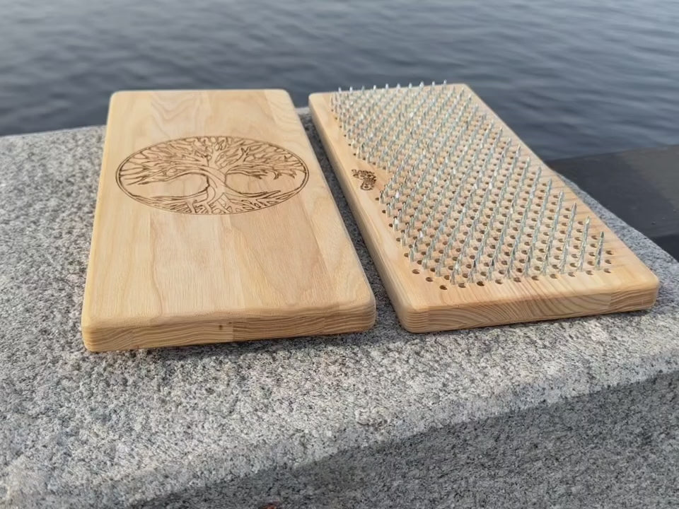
Side to side, the width of the board with nails located at (x=470, y=213) is about 13 centimeters.
